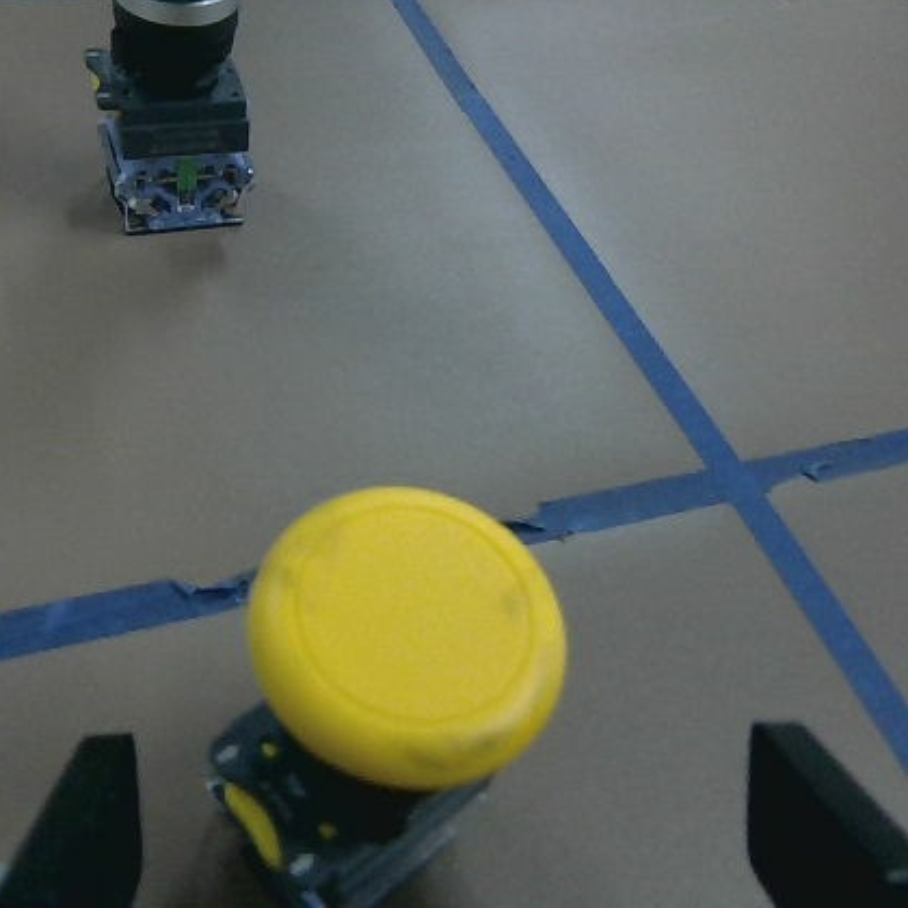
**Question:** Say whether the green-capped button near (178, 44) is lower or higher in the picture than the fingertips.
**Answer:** higher

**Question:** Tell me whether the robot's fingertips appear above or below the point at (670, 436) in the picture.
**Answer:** below

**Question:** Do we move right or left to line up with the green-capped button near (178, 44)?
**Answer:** left

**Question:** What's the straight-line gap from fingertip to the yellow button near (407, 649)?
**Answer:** around 5.3 cm

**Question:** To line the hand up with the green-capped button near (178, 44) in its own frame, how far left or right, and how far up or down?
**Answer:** left by 5.5 cm / up by 13.2 cm

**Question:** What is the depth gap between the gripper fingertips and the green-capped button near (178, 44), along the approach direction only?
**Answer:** around 8.5 cm

